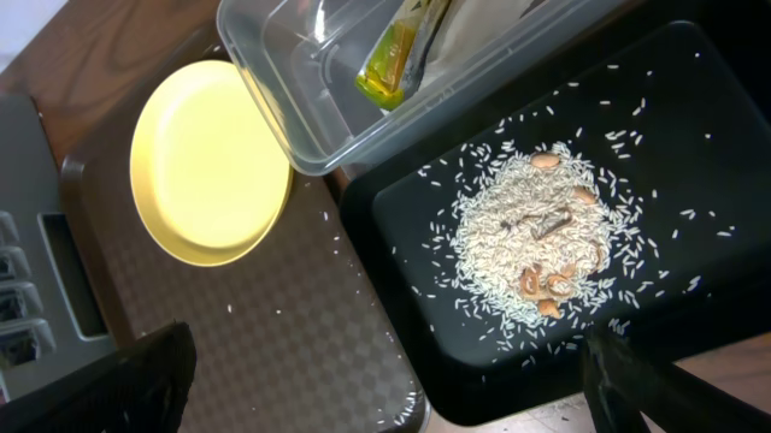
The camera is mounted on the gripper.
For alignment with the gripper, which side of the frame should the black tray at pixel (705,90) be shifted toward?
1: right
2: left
2: left
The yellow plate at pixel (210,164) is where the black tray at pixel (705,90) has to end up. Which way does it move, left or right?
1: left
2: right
1: left
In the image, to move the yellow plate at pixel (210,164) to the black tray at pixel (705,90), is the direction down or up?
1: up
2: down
1: up
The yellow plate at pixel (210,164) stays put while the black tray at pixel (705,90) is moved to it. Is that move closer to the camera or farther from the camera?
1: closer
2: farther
2: farther
